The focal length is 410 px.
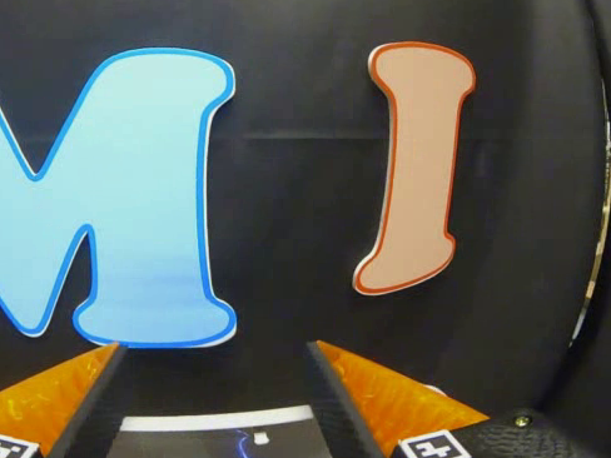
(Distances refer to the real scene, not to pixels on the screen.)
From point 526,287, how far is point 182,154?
1.744ft

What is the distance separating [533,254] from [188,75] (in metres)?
0.535

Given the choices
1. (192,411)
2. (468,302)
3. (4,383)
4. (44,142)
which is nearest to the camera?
(44,142)

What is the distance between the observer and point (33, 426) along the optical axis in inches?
2.70

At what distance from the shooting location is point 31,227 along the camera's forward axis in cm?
26.7

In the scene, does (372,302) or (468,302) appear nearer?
(372,302)

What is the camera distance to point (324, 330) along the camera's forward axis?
1.386 feet

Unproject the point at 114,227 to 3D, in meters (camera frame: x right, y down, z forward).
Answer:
(-0.152, 0.001, 0.292)

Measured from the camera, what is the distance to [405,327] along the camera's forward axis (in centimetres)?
49.4

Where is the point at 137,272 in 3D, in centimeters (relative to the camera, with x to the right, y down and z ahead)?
(-13.7, 4.4, 30.6)

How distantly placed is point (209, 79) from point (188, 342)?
264mm

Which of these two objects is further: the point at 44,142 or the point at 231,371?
the point at 231,371

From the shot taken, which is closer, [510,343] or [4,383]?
[4,383]

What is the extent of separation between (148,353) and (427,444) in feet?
1.073

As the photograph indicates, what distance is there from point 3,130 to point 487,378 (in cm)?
75.4

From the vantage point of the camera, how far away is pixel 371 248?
41.4 centimetres

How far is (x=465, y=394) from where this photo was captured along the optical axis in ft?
1.929

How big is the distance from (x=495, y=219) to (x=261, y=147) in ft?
1.174

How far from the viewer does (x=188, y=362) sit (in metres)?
0.361

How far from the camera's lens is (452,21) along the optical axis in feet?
1.304

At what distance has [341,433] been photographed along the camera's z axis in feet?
0.316

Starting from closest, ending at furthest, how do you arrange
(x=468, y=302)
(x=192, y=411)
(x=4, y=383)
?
1. (x=4, y=383)
2. (x=192, y=411)
3. (x=468, y=302)

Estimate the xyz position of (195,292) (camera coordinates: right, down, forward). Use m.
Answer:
(-0.091, 0.063, 0.328)
